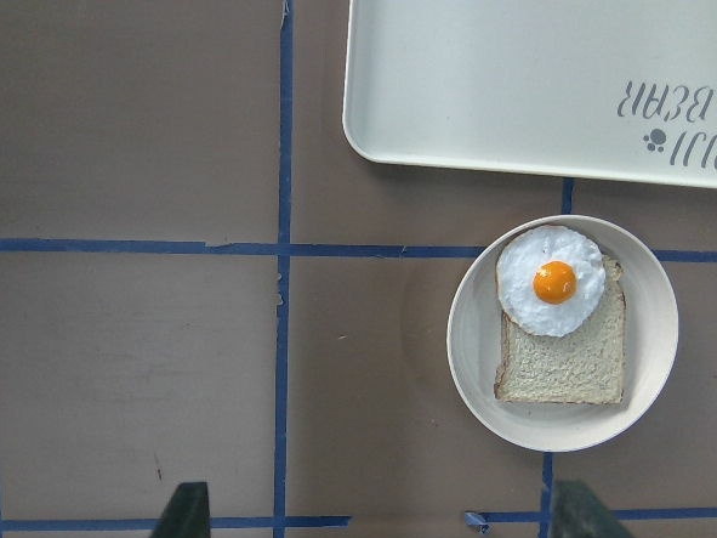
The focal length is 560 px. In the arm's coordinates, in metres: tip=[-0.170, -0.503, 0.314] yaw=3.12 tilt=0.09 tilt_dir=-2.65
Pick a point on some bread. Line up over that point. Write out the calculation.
Bread: at (575, 367)
Spot straight below the gripper: (319, 337)
Offset right in the picture ≈ 0.215 m
Offset up in the picture ≈ -0.030 m
Picture right, in the arm's axes = (cos(yaw), sin(yaw)) = (cos(3.12), sin(3.12)) = (-1.000, 0.022)
Picture up, in the arm's axes = (-sin(yaw), cos(yaw)) = (-0.022, -1.000)
Move = offset right * picture right + offset up * picture up = 0.215 * (-1.000, 0.022) + (-0.030) * (-0.022, -1.000) = (-0.214, 0.035) m
Goal = tip + move = (-0.170, -0.503) + (-0.214, 0.035) = (-0.384, -0.468) m
Distance to move = sqrt((-0.214)^2 + 0.035^2) = 0.217 m
Already lined up (within 0.02 m)? 0.217 >= 0.02, so no
